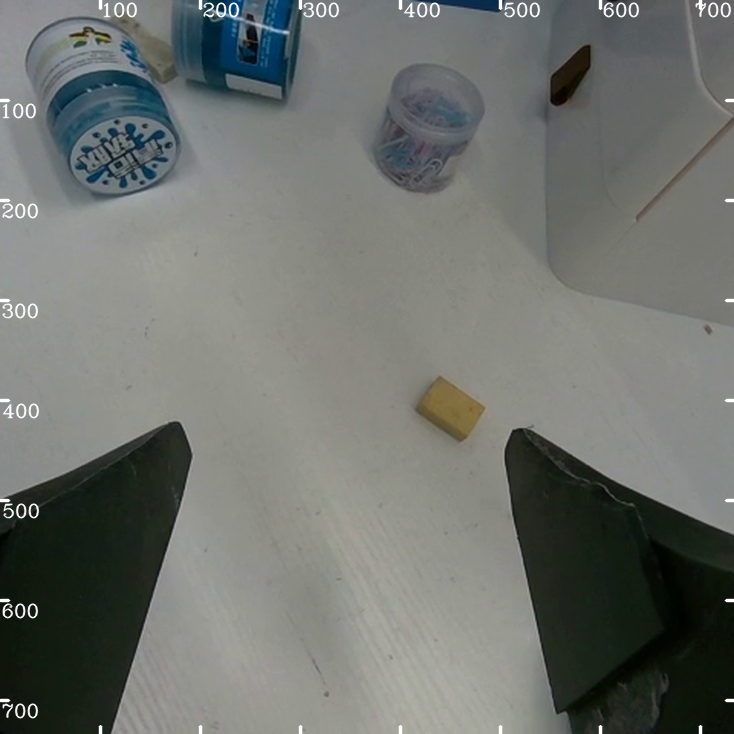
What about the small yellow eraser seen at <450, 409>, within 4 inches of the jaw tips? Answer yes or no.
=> No.
